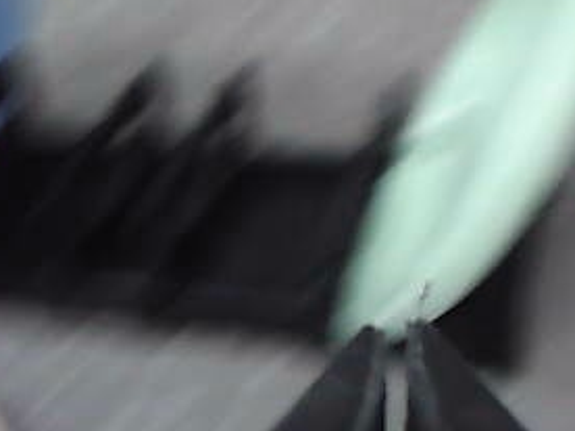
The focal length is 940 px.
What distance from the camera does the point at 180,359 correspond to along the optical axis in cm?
46.1

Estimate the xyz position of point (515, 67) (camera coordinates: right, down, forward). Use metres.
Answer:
(0.112, -0.073, 0.452)

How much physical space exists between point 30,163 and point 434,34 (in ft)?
0.85

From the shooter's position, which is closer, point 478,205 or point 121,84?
point 478,205

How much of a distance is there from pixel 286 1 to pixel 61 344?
0.979 feet

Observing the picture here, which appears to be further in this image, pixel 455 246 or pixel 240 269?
pixel 240 269

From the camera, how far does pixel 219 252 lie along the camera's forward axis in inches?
19.39

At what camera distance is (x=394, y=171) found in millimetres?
478

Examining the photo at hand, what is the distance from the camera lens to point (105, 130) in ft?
1.54

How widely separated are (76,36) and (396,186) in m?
0.31

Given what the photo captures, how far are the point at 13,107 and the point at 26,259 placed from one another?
9.4 cm

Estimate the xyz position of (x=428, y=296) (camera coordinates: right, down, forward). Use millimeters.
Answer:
(50, 29, 337)

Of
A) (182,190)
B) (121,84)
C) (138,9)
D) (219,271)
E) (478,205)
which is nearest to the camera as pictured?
(478,205)

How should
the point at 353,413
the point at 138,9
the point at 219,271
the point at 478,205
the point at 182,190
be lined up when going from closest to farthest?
the point at 353,413 < the point at 478,205 < the point at 182,190 < the point at 219,271 < the point at 138,9

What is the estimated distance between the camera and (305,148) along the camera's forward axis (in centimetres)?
53.0

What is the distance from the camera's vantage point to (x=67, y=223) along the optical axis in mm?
457

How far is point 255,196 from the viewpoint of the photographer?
51.6 centimetres

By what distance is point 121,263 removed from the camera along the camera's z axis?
49.4 cm

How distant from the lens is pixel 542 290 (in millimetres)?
441

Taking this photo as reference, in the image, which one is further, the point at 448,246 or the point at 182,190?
the point at 182,190

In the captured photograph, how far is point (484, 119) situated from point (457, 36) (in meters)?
0.15

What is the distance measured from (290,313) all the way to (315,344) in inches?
0.76

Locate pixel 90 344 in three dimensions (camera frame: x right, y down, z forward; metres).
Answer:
(-0.094, 0.062, 0.478)
